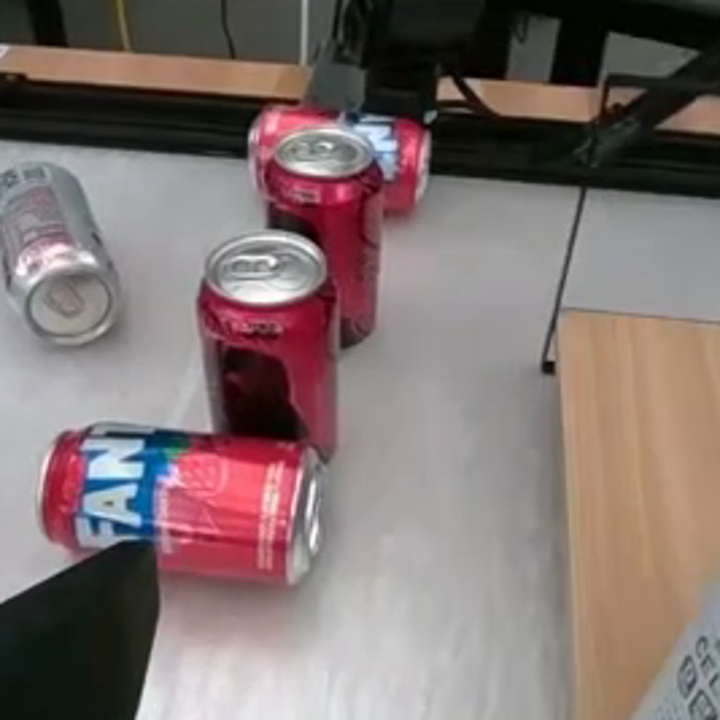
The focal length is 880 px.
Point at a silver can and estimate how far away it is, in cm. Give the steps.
Position in the image: (60, 271)
Edge pixels: (4, 272), (99, 234)
Size in the image = sqrt((99 - 4)^2 + (272 - 234)^2) = 102 px
Actual size: about 5.8 cm
Distance = focal length * actual size / size in the image = 880 * 5.8 / 102 = 50.0 cm
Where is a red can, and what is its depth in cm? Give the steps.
Position in the image: (208, 494)
Edge pixels: (42, 488), (318, 516)
Size in the image = sqrt((318 - 42)^2 + (516 - 488)^2) = 277 px
Actual size: about 12.3 cm
Distance = focal length * actual size / size in the image = 880 * 12.3 / 277 = 39.1 cm
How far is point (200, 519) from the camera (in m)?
0.378
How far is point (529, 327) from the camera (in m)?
0.556
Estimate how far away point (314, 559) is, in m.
0.430
